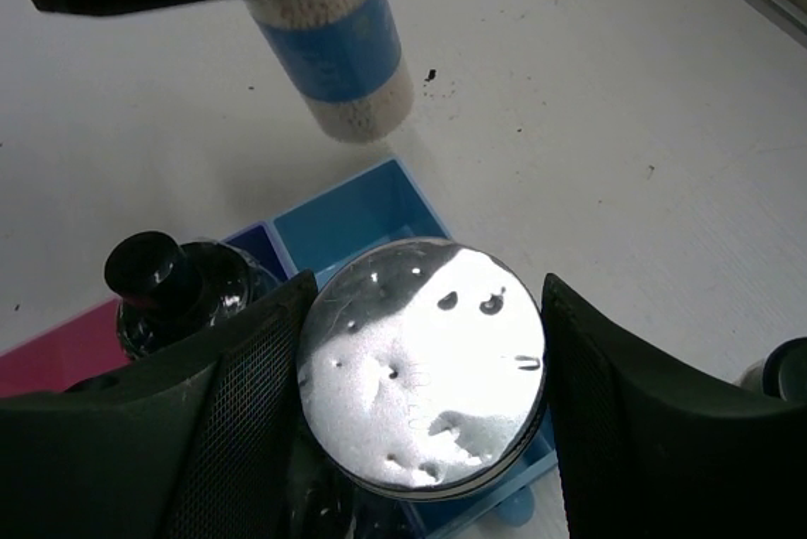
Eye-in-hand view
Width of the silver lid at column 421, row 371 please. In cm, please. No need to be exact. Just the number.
5
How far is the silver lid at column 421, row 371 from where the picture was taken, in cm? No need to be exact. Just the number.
12
